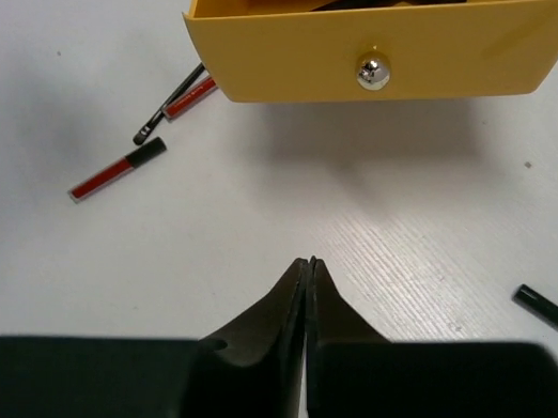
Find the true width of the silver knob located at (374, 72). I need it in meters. approx. 0.019 meters
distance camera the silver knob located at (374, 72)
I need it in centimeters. approx. 25.3 centimeters
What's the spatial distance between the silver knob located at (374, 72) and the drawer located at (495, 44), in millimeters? approx. 71 millimeters
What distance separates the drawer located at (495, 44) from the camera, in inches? approx. 9.5 inches
